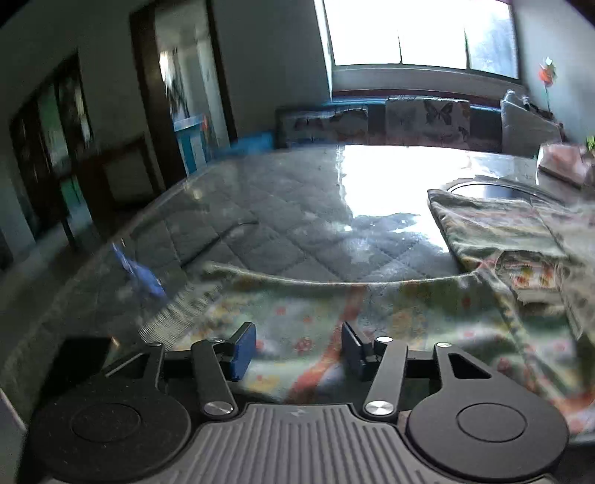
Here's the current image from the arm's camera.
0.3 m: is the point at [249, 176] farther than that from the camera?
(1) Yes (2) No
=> (1) Yes
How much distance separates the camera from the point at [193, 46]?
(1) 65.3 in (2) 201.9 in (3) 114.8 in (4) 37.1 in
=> (3) 114.8 in
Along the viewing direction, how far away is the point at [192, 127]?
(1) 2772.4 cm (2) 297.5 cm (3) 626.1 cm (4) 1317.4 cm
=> (2) 297.5 cm
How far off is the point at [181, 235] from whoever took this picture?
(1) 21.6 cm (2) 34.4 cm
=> (2) 34.4 cm
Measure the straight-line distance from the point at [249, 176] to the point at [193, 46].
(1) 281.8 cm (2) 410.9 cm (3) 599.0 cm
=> (2) 410.9 cm
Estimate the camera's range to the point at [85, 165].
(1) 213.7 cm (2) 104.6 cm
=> (1) 213.7 cm
